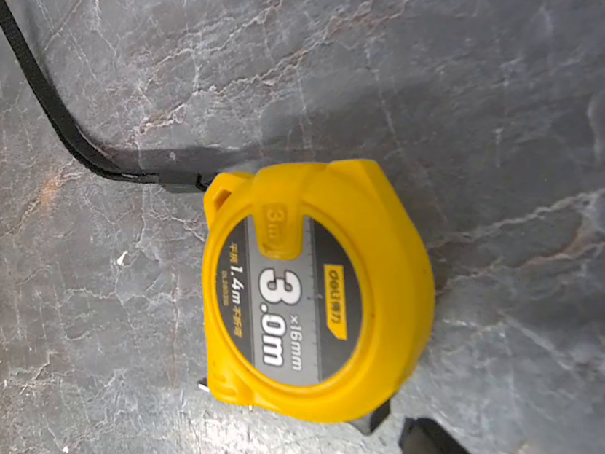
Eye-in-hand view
Input: In the actual world, the surface at <9, 386> is how far from the surface at <177, 287>?
Output: about 13.1 cm
Input: Does the surface at <10, 182> lie farther from the camera than the surface at <532, 237>? (Y/N)
Output: Y
Input: Could you estimate how far the surface at <73, 44> is from the camera?
Output: about 19.5 cm
Input: distance from the surface at <10, 182> to the surface at <532, 237>?
Output: about 22.0 cm
